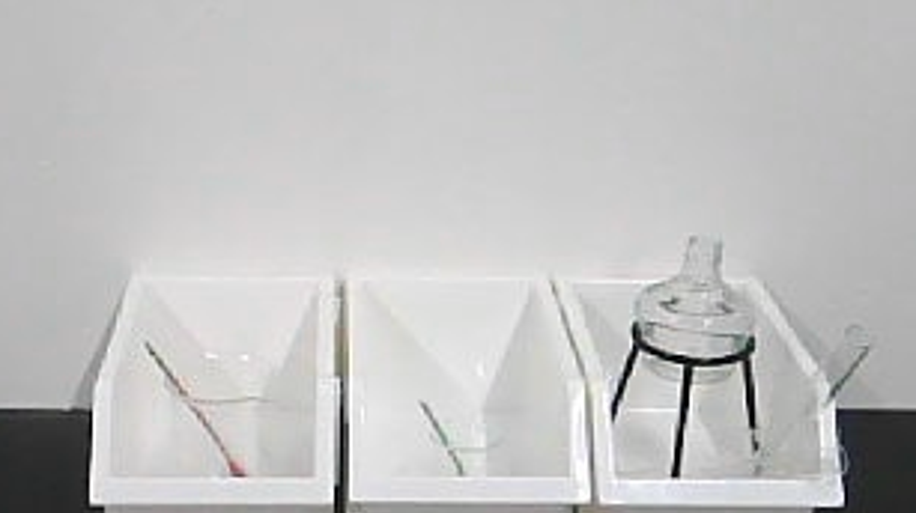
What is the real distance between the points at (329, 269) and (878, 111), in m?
0.416
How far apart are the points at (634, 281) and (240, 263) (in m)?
0.296
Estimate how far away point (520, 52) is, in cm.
104.0
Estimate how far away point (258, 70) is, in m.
1.045
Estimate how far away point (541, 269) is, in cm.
110.2
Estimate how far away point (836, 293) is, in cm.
111.8
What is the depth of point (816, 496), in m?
0.927
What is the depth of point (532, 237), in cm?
109.5
